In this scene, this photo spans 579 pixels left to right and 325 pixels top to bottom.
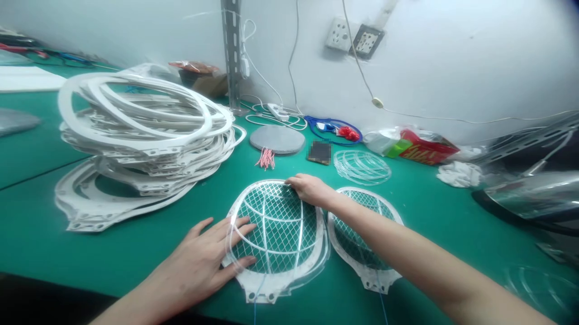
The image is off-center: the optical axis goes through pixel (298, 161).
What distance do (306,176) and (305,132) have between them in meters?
0.340

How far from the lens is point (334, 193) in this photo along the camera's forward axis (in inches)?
10.41

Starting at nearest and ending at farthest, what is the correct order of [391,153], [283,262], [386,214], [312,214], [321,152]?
[283,262] < [312,214] < [386,214] < [321,152] < [391,153]

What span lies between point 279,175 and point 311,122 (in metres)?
0.436

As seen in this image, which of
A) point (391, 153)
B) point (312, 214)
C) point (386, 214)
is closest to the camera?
point (312, 214)

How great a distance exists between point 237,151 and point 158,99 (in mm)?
236

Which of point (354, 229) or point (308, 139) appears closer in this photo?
point (354, 229)

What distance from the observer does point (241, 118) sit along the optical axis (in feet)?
1.851

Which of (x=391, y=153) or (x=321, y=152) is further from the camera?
(x=391, y=153)

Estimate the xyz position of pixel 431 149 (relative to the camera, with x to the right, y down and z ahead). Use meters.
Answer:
(0.561, -0.067, 0.600)

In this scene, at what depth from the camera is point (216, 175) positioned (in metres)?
0.322

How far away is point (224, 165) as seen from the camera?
0.346 metres

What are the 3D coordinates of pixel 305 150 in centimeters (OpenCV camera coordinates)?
(2.3, -5.0, 48.0)

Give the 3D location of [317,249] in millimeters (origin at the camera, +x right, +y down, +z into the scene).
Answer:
(33, 202, 247)

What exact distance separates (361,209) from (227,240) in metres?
0.212

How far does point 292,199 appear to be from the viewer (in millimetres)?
317

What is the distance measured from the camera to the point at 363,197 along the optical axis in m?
0.377

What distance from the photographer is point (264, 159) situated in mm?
388

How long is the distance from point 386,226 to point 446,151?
0.656 metres

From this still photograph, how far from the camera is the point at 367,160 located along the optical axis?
546 mm

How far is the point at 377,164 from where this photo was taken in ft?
1.747

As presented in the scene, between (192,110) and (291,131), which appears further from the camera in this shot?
(291,131)

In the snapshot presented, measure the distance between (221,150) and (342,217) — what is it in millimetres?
304
